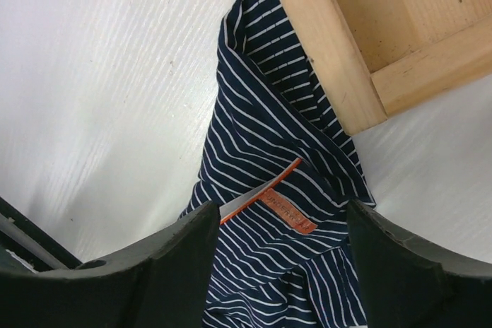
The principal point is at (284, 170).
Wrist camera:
Q: the fingertips are the origin. camera axes are x right, y down, z forward. where is the orange label, in inches?
A: (-0.2, -0.1, -0.1)
